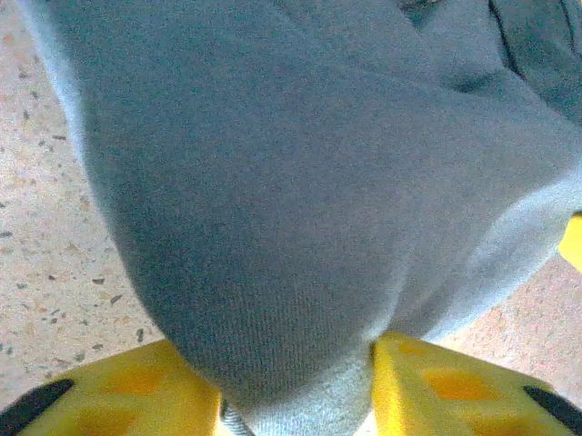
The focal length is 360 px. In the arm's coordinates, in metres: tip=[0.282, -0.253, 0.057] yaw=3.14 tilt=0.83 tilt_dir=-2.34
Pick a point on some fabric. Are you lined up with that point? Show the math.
Fabric: at (322, 174)
Where the gripper would land if lowered straight down: (295, 347)
Gap right in the picture ~ 0.008 m
Gap up in the picture ~ 0.047 m
Picture right, in the arm's axes = (cos(yaw), sin(yaw)) = (cos(3.14), sin(3.14)) = (-1.000, 0.002)
Picture up, in the arm's axes = (-sin(yaw), cos(yaw)) = (-0.002, -1.000)
Move = gap right * picture right + gap up * picture up = 0.008 * (-1.000, 0.002) + 0.047 * (-0.002, -1.000) = (-0.008, -0.047) m
Goal = tip + move = (0.282, -0.253) + (-0.008, -0.047) = (0.274, -0.300) m
Length of the move = sqrt((-0.008)**2 + (-0.047)**2) = 0.048 m
Lined up (within 0.02 m)? 0.048 >= 0.02, so no
